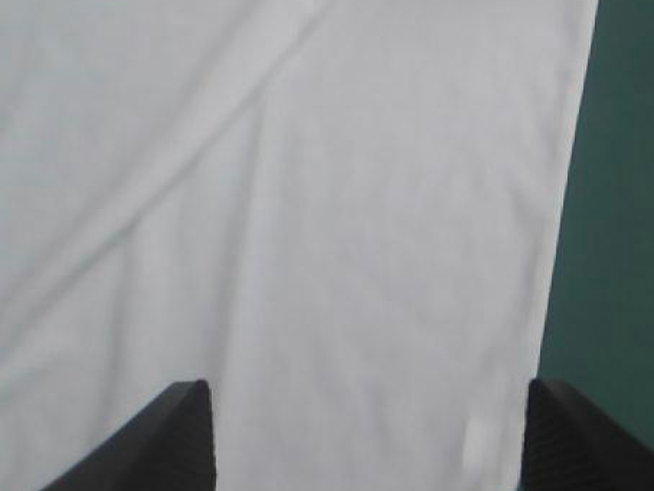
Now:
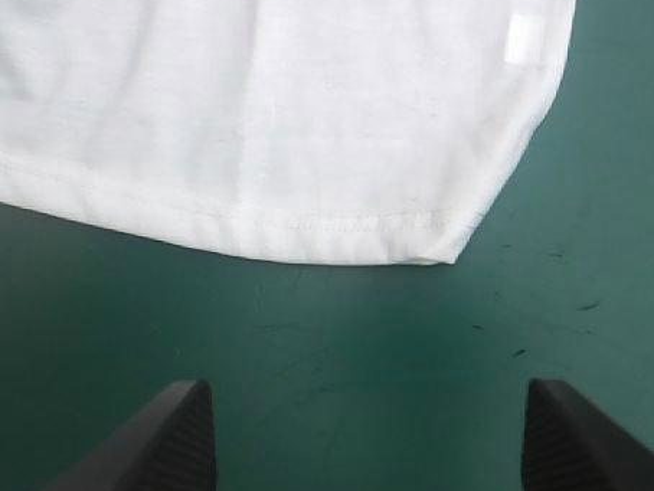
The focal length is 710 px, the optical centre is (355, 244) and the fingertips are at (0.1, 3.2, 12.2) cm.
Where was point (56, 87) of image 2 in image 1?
[12, 469]
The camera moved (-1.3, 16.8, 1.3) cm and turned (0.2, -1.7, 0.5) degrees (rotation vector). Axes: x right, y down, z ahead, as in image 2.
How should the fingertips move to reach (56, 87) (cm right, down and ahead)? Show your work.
In image 1: (12, 469)
Lens distortion: small
Without the rotation = (12, 469) rotated by (-0.2, 1.7, -0.5) degrees = (39, 471)
Parallax in y = 471 − 87 = 384 px
Pixels from centre = 471 − 244 = 227 px
Depth = (focal length × move down − pixels from centre × move ahead) ÷ parallax = (710 × 16.8 − 227 × 1.3) ÷ 384 = (11928 − 295.1) ÷ 384 = 11632.9 ÷ 384 = 30.3 cm
Right of the camera = (x − centre x) × depth ÷ focal length = (56 − 355) × 30.3 ÷ 710 = -12.8 cm
Down from the camera = (y − centre y) × depth ÷ focal length = (87 − 244) × 30.3 ÷ 710 = -6.7 cm
Offset = (right, down, depth) − fingertips = (-12.8, -6.7, 30.3) − (0.1, 3.2, 12.2) = (-12.9, -9.9, 18.1) cm
Would the fingertips close on that exact spot? no
